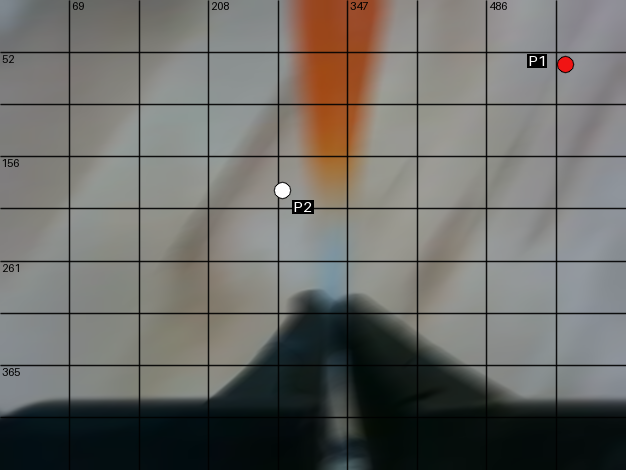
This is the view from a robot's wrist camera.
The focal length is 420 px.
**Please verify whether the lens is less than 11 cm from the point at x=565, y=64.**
no

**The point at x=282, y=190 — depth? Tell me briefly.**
19.4 cm or so.

